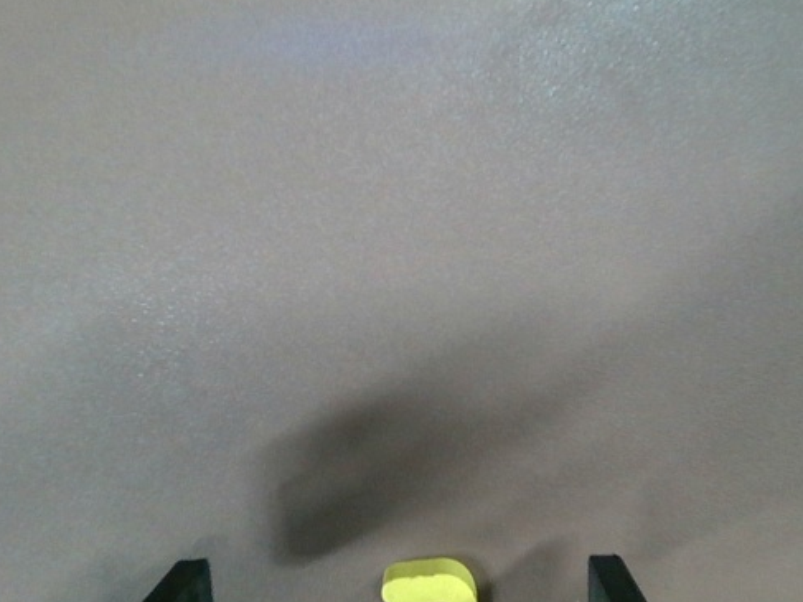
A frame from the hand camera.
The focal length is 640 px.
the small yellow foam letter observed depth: 16 cm.
